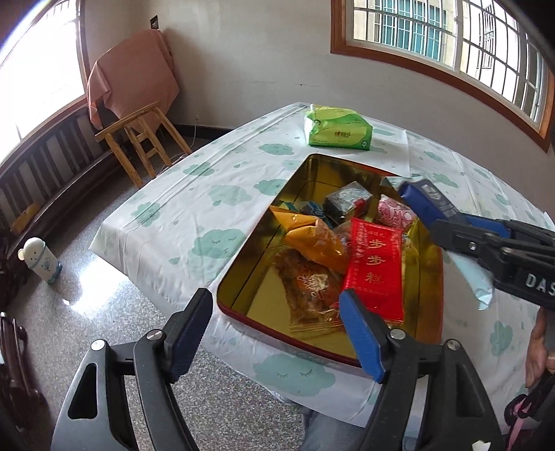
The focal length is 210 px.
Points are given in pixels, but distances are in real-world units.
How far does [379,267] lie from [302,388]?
126mm

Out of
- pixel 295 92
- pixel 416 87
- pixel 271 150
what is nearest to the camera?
pixel 271 150

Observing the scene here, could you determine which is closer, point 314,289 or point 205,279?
point 314,289

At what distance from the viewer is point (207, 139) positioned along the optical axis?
6.281 ft

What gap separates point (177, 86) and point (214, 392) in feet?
7.703

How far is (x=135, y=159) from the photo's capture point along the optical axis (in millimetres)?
1807

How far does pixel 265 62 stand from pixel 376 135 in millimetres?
1209

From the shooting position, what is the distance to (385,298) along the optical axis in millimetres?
156

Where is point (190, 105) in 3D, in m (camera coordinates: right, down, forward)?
(-0.854, -1.299, 1.719)

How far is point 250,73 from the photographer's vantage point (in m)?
1.239

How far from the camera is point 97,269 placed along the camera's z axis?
3.100ft

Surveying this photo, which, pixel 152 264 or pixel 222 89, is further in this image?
pixel 222 89

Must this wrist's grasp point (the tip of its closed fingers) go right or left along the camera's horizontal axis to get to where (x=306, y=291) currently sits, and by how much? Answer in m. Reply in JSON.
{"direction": "right", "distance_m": 0.026}

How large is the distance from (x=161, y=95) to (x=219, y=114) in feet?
2.078

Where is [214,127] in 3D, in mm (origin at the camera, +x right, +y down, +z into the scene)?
(-586, -1034, 1785)

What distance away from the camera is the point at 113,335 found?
2.312 feet

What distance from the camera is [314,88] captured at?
1.125m

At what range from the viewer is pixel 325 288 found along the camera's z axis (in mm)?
179

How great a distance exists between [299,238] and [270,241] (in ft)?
0.204

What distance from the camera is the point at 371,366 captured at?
6.6cm

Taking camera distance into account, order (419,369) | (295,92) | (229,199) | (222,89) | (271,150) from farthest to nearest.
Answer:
(222,89) → (295,92) → (271,150) → (229,199) → (419,369)

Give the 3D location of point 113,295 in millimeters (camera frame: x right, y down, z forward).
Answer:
(-849, 309, 844)

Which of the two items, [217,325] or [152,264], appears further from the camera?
[152,264]

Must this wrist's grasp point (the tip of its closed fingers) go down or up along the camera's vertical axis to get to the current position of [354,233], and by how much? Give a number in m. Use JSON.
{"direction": "up", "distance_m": 0.038}

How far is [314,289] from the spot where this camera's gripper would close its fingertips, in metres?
0.057

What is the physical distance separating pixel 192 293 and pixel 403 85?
135.3cm

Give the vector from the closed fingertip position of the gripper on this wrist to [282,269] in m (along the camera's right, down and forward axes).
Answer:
(0.006, -0.001, 0.081)
